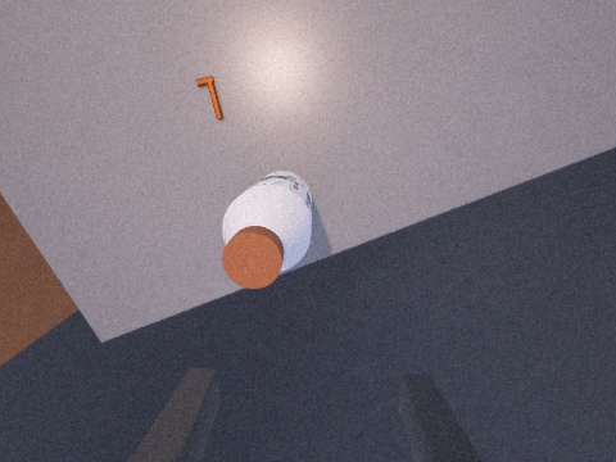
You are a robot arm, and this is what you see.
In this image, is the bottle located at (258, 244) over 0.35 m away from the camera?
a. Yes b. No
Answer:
b
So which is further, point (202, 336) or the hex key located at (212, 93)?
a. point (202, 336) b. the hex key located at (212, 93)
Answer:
a
